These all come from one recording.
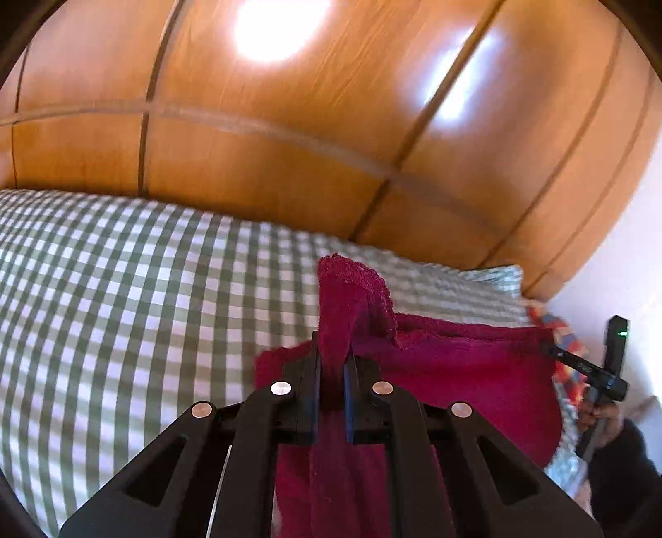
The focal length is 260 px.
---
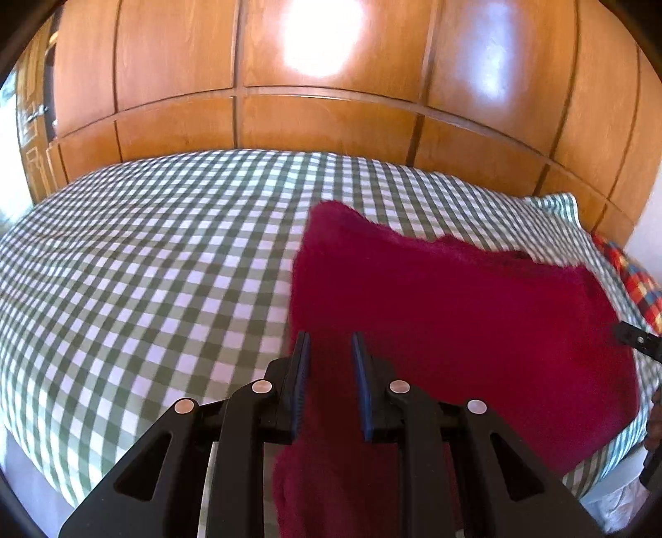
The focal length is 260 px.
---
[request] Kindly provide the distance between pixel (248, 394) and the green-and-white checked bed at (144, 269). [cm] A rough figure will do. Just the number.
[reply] 24
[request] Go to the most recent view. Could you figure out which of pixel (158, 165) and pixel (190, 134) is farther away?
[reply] pixel (190, 134)
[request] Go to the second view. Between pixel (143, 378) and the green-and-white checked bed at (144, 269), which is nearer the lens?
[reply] pixel (143, 378)
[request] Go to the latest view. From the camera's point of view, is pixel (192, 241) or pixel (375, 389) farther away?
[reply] pixel (192, 241)
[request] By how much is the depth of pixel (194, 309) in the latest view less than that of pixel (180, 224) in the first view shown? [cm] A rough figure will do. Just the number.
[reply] 9
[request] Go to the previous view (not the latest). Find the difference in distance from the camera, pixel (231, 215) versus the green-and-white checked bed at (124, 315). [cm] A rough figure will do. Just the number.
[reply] 24
